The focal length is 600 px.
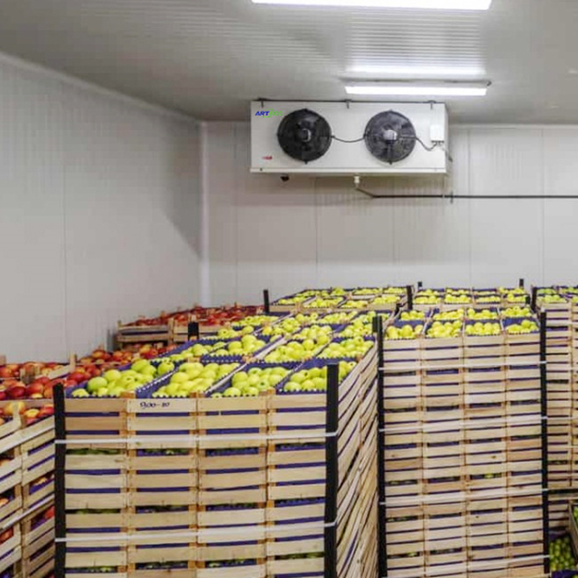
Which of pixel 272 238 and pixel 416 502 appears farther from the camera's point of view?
pixel 272 238

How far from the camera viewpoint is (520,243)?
7.50 metres

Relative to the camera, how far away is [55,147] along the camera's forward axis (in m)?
4.74

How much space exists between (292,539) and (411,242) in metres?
5.85

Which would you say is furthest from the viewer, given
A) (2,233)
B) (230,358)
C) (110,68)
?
(110,68)

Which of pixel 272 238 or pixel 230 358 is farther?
pixel 272 238

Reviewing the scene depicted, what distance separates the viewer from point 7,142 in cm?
418

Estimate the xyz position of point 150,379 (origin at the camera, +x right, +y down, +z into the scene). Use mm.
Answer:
(-589, 386, 2531)

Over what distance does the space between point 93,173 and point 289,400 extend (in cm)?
392

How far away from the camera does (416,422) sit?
3479 mm

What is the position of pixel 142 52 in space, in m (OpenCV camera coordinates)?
(-1.10, -1.77, 4.46)

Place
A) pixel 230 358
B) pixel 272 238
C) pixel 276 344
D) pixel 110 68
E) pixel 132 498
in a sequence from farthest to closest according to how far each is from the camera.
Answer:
pixel 272 238, pixel 110 68, pixel 276 344, pixel 230 358, pixel 132 498

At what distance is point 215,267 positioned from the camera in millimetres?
7582

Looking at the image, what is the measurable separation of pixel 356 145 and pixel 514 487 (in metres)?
3.61

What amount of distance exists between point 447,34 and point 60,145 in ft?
10.1

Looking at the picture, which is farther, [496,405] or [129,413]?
[496,405]

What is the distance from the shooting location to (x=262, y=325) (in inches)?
168

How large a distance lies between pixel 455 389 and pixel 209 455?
1923mm

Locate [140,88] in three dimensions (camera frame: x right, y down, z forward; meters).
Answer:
(-1.38, -1.87, 5.54)

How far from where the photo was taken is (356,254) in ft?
24.7

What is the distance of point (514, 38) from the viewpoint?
13.4ft

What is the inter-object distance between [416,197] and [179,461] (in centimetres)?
606

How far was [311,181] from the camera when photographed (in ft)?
24.6
